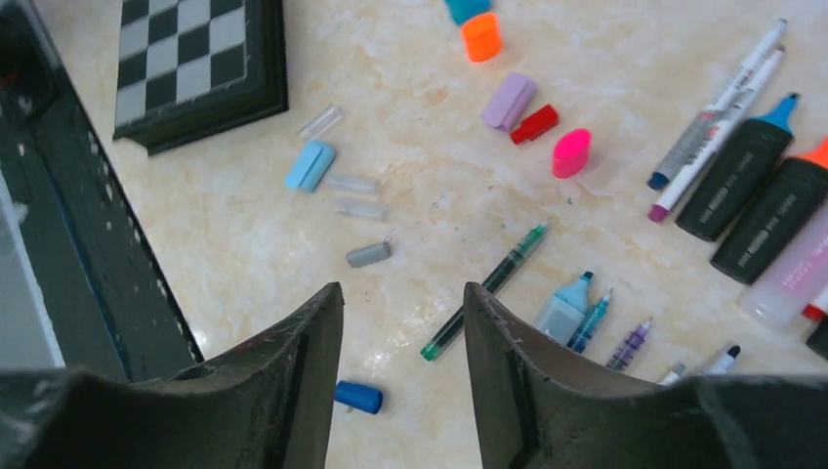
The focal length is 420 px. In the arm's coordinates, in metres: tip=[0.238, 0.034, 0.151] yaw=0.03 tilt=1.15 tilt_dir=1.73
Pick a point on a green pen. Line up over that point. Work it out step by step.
Green pen: at (521, 251)
Going straight down, the gripper lands at: (466, 322)
Offset right in the picture ≈ 0.038 m
Offset up in the picture ≈ 0.045 m
Picture right, in the arm's axes = (cos(yaw), sin(yaw)) = (cos(0.03), sin(0.03)) = (1.000, 0.030)
Picture up, in the arm's axes = (-sin(yaw), cos(yaw)) = (-0.030, 1.000)
Move = offset right * picture right + offset up * picture up = 0.038 * (1.000, 0.030) + 0.045 * (-0.030, 1.000) = (0.037, 0.046) m
New position = tip + move = (0.238, 0.034) + (0.037, 0.046) = (0.275, 0.080) m
Length of the move = sqrt(0.037^2 + 0.046^2) = 0.059 m
Already lined up (within 0.02 m)? 0.059 >= 0.02, so no
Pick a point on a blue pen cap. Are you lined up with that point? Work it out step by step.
Blue pen cap: at (317, 155)
Going straight down, the gripper lands at: (466, 322)
Offset right in the picture ≈ -0.110 m
Offset up in the picture ≈ 0.128 m
Picture right, in the arm's axes = (cos(yaw), sin(yaw)) = (cos(0.03), sin(0.03)) = (1.000, 0.030)
Picture up, in the arm's axes = (-sin(yaw), cos(yaw)) = (-0.030, 1.000)
Move = offset right * picture right + offset up * picture up = -0.110 * (1.000, 0.030) + 0.128 * (-0.030, 1.000) = (-0.114, 0.125) m
New position = tip + move = (0.238, 0.034) + (-0.114, 0.125) = (0.124, 0.159) m
Length of the move = sqrt((-0.114)^2 + 0.125^2) = 0.169 m
Lined up (within 0.02 m)? 0.169 >= 0.02, so no
